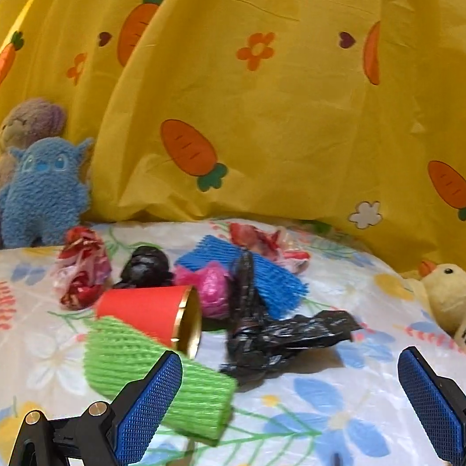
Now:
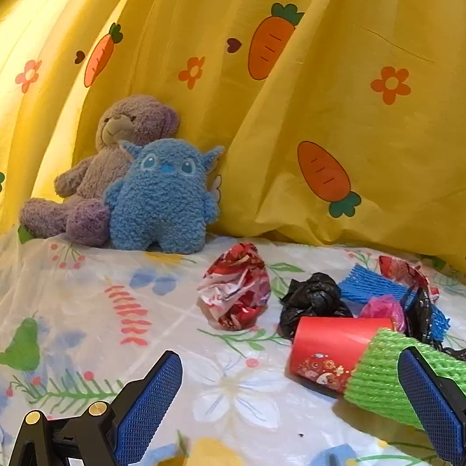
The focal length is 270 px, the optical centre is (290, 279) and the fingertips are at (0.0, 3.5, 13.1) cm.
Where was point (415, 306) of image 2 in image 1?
[236, 270]
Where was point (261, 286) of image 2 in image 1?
[99, 265]
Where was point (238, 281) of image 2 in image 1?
[76, 263]
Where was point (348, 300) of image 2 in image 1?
[188, 271]
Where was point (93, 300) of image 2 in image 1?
out of view
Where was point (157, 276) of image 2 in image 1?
[31, 268]
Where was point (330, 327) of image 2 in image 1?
[130, 298]
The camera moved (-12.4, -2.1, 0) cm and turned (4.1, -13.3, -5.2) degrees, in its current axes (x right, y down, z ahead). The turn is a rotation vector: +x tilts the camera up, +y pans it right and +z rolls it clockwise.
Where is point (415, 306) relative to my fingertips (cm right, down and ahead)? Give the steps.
In image 1: (236, 270)
Lens distortion: too large to triangulate
Estimated depth ≈ 26.7 cm
Right of the camera ≈ 13.5 cm
Down from the camera ≈ 2.9 cm
Offset = (right, down, depth) − fingertips = (13.5, 2.9, 26.7) − (0.0, 3.5, 13.1) = (13.5, -0.6, 13.6) cm
Between the fingers? no
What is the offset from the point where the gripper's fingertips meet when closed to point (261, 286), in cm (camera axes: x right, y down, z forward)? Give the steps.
In image 1: (99, 265)
Lens distortion: too large to triangulate
Estimated depth ≈ 30.6 cm
Right of the camera = (x − centre x) × depth ÷ focal length = (261 − 290) × 30.6 ÷ 270 = -3.3 cm
Down from the camera = (y − centre y) × depth ÷ focal length = (286 − 279) × 30.6 ÷ 270 = 0.8 cm
Offset = (right, down, depth) − fingertips = (-3.3, 0.8, 30.6) − (0.0, 3.5, 13.1) = (-3.3, -2.7, 17.5) cm
Between the fingers? no
